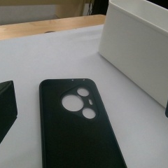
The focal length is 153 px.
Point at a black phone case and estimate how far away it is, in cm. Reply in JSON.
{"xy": [77, 126], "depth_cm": 17.5}
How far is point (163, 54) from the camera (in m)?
0.191
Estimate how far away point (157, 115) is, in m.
0.207
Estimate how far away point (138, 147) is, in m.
0.171
